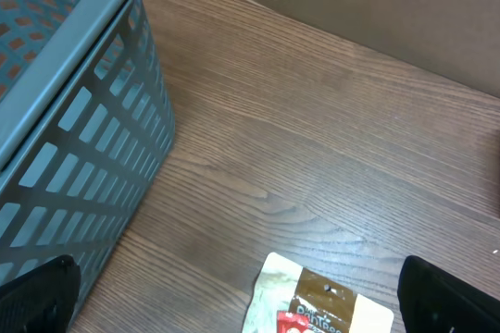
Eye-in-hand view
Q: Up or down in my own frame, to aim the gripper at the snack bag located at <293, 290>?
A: down
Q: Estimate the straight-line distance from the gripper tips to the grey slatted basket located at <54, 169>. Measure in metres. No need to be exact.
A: 0.14
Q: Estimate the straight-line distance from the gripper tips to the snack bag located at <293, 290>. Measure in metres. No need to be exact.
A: 0.29
